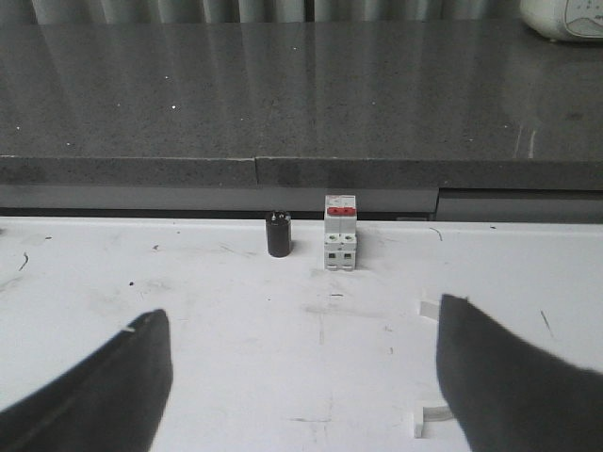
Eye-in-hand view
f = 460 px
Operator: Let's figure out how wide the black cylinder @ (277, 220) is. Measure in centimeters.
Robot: 2.7 cm
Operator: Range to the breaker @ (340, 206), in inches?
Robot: 20.1 in
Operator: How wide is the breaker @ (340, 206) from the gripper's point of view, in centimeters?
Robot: 3.5 cm
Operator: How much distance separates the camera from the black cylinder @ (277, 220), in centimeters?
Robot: 52.8 cm
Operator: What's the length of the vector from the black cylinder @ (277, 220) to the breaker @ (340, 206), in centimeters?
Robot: 7.4 cm
